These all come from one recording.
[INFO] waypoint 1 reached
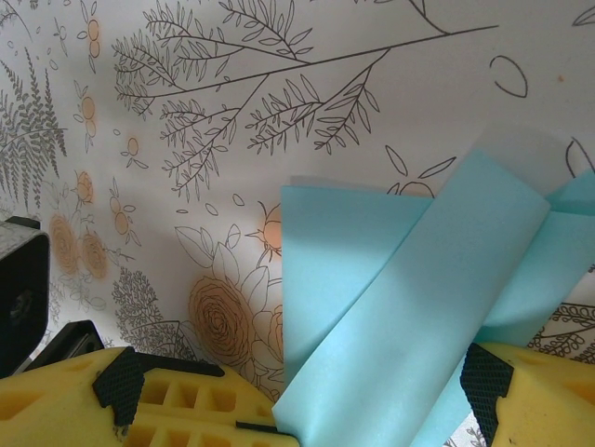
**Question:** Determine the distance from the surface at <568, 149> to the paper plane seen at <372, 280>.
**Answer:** 5.6 centimetres

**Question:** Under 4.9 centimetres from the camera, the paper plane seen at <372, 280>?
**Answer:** No

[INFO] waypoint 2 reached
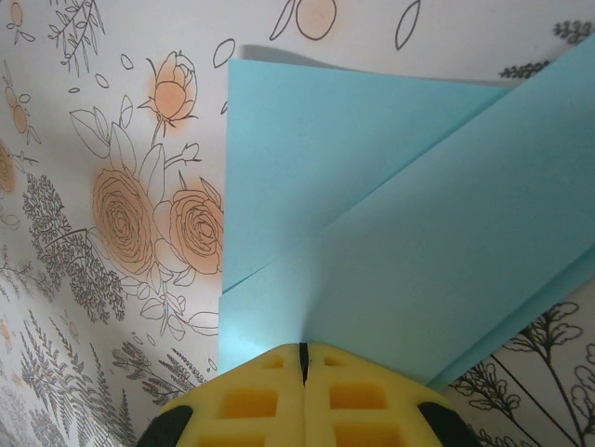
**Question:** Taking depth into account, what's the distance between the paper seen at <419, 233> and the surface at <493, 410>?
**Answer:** 3.8 centimetres

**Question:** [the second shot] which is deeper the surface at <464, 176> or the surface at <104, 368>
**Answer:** The surface at <104, 368>

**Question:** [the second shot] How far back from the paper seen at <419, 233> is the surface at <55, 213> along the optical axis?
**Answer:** 9.0 centimetres

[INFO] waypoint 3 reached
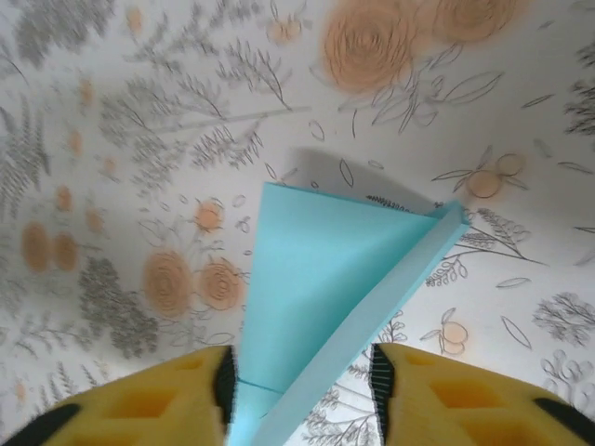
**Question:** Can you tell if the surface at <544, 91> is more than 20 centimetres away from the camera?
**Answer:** No

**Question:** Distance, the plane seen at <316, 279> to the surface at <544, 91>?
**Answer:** 10.9 centimetres

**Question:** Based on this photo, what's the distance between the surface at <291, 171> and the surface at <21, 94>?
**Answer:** 25.3 centimetres

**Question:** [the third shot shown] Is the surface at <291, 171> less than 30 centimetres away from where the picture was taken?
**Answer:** Yes

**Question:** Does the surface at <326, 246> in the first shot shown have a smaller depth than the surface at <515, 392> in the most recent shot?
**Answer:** No

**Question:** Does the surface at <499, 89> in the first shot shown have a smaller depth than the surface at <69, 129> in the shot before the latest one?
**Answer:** Yes

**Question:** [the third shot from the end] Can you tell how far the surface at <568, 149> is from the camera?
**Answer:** 7.4 centimetres

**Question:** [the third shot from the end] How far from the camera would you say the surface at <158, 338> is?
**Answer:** 18.4 centimetres

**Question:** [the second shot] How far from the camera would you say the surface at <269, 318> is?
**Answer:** 9.9 centimetres

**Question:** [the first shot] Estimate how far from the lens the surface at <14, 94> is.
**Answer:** 23.6 centimetres

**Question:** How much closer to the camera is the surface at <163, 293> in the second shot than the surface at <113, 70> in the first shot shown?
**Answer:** 3.8 centimetres

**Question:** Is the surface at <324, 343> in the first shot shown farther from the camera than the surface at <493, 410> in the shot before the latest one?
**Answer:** Yes

